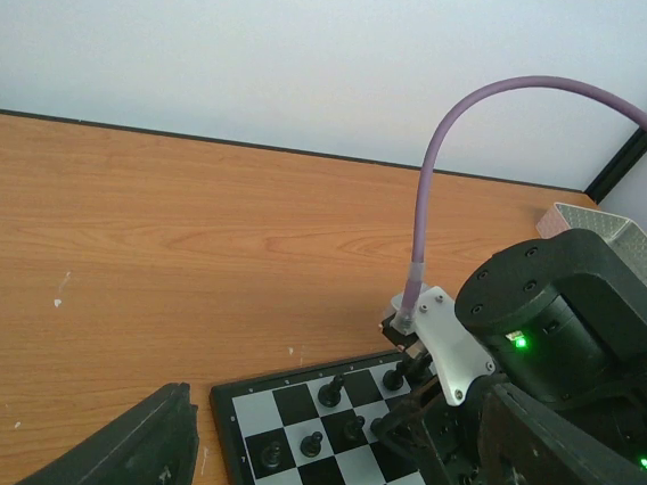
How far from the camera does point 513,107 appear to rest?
0.746 meters

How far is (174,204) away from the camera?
0.516 metres

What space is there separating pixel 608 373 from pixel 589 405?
0.082 ft

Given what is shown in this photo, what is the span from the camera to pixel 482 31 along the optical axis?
0.638m

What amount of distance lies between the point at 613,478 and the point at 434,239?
574mm

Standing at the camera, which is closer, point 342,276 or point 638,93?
point 342,276

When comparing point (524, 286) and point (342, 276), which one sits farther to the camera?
point (342, 276)

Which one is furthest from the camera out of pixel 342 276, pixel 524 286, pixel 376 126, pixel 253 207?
pixel 376 126

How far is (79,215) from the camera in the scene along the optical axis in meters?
0.461

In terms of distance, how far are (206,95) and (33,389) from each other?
1.424ft

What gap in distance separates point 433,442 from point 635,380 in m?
0.113

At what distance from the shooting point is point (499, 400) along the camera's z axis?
8.4 centimetres

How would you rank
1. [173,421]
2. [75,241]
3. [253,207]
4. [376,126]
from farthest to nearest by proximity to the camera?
[376,126], [253,207], [75,241], [173,421]

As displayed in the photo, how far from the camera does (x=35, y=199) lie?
1.507ft

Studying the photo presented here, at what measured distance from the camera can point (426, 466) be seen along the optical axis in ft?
0.850

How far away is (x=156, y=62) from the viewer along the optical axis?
57.7 cm

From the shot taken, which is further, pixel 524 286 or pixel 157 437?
pixel 524 286

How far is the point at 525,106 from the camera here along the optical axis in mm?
749

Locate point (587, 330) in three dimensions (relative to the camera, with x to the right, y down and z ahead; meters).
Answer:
(0.110, 0.037, 0.182)

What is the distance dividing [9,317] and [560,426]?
16.35 inches

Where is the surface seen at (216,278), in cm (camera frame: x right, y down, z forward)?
(-10.8, 3.7, 45.4)

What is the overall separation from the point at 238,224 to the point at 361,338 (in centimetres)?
19.4

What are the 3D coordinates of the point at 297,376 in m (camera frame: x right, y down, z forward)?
(-0.022, 0.115, 0.380)
